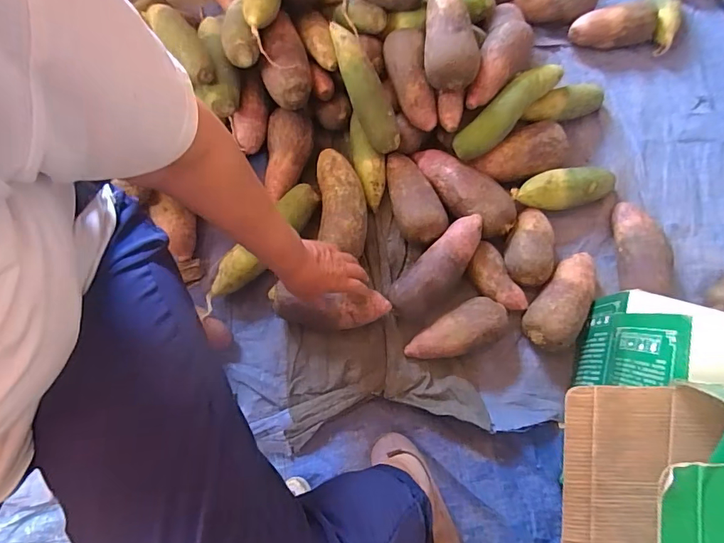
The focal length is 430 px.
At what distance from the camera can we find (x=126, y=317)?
12.06 inches

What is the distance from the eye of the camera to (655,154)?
0.772 m

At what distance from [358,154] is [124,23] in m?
0.537

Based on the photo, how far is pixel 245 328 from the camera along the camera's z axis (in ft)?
2.305

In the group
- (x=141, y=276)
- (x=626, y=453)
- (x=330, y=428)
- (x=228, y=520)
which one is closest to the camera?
(x=228, y=520)

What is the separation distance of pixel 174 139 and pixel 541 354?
61.0 centimetres

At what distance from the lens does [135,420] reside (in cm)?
26.2

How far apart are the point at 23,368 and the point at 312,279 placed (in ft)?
1.124

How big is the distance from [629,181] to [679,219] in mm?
101

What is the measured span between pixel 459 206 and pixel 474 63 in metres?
0.211

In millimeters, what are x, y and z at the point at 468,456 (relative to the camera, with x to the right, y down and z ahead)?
(157, 273, 643)

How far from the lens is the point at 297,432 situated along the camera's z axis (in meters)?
0.644

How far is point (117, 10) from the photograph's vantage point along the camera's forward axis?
0.660 feet

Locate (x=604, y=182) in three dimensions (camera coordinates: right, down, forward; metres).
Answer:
(0.392, -0.144, 0.700)

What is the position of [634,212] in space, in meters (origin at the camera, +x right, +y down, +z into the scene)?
(0.432, -0.094, 0.690)

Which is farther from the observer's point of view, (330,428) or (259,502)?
(330,428)

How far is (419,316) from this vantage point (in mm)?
671

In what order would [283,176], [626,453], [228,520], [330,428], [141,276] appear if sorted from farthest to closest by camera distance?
[283,176], [330,428], [626,453], [141,276], [228,520]

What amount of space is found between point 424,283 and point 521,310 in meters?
0.170

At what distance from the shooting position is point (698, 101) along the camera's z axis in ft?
2.587

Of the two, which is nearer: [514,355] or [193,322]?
[193,322]

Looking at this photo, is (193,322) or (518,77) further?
(518,77)

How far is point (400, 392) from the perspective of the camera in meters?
0.649
